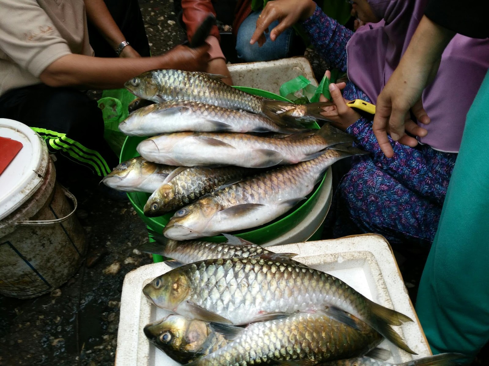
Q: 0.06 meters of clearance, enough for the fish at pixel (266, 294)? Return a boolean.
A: False
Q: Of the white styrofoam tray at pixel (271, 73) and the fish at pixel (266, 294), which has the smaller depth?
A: fish
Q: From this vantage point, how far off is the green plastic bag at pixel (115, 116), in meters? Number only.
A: 1.42
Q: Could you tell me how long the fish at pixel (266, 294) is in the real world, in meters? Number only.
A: 0.43
